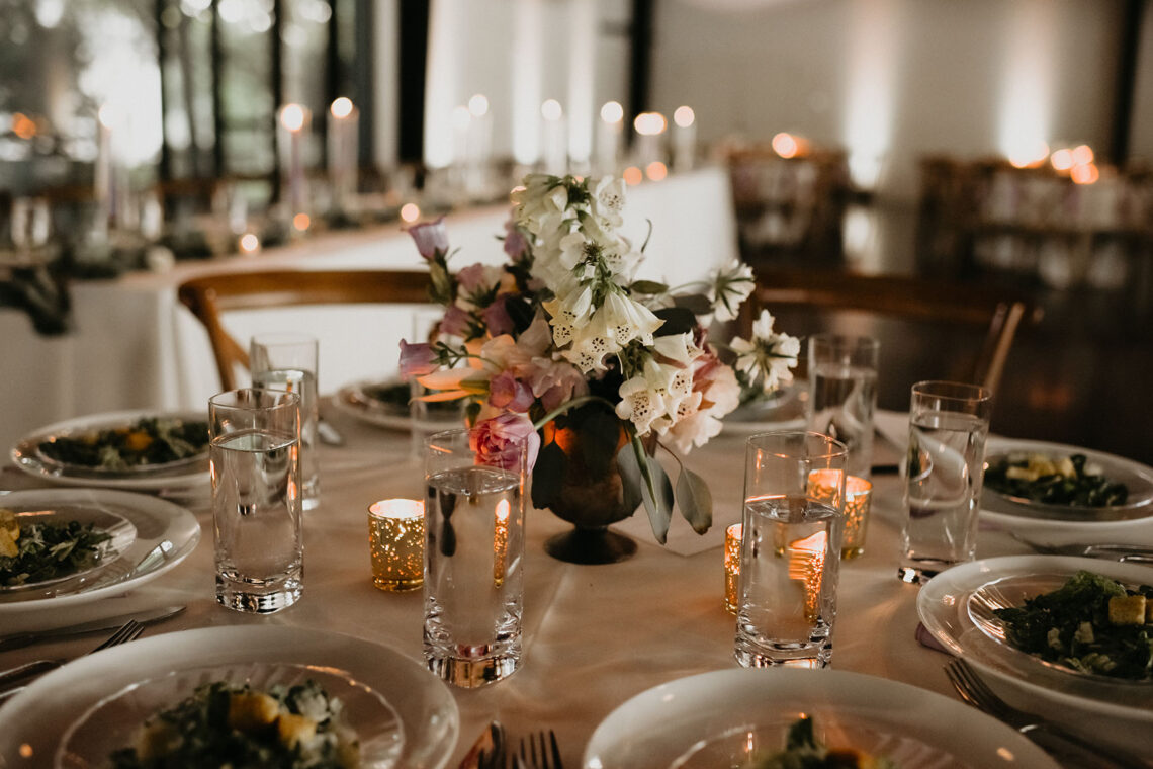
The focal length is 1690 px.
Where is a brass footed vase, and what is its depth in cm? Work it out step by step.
Pixel: (585, 486)
Endpoints: (577, 408), (593, 563)
Size in pixels = √((593 − 577)² + (563 − 408)²) = 156 px
True size ≈ 12.5 cm
Distance from the camera = focal length × true size / size in pixels = 1690 × 12.5 / 156 = 135.4 cm
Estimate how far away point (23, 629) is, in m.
1.237
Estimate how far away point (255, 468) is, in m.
1.259
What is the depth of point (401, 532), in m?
1.318
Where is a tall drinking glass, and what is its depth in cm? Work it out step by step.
Pixel: (472, 557)
Endpoints: (472, 430), (472, 686)
Size in pixels = 686 − 430 = 256 px
True size ≈ 17.7 cm
Distance from the camera = focal length × true size / size in pixels = 1690 × 17.7 / 256 = 116.8 cm
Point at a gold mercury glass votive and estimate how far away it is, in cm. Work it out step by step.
Pixel: (731, 568)
Endpoints: (730, 613), (733, 523)
Size in pixels = √((733 − 730)² + (613 − 523)²) = 90 px
True size ≈ 7.0 cm
Distance from the camera = focal length × true size / size in pixels = 1690 × 7.0 / 90 = 131.4 cm
